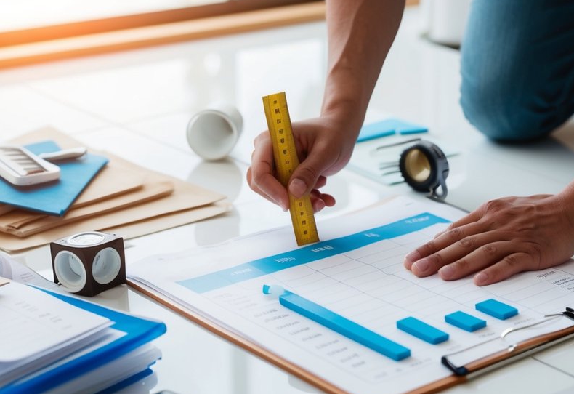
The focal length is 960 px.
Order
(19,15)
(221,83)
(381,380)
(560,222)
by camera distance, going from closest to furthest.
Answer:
(381,380), (560,222), (221,83), (19,15)

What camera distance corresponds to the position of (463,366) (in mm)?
1028

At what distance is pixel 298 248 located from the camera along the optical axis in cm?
135

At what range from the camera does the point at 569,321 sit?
113 cm

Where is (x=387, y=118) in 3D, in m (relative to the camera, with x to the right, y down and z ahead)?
(0.22, -0.17, 2.06)

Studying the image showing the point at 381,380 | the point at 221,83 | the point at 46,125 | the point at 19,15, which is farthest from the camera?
the point at 19,15

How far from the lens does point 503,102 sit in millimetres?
1889

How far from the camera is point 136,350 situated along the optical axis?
103 centimetres

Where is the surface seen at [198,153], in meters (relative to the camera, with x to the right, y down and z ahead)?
(-0.16, -0.08, 1.79)

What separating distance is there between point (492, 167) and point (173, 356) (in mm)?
915

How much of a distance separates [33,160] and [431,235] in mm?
653

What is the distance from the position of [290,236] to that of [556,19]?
32.5 inches

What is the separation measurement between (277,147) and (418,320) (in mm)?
329

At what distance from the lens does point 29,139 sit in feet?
5.89

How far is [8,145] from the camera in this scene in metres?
1.65

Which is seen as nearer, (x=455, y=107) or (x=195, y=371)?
(x=195, y=371)

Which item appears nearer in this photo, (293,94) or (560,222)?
(560,222)

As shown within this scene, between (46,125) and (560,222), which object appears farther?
(46,125)

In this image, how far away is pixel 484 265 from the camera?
4.04 ft

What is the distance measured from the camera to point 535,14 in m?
1.89

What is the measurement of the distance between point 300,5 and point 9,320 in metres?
2.41

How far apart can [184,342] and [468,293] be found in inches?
14.0

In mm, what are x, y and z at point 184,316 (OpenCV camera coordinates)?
(-125, 147, 1182)
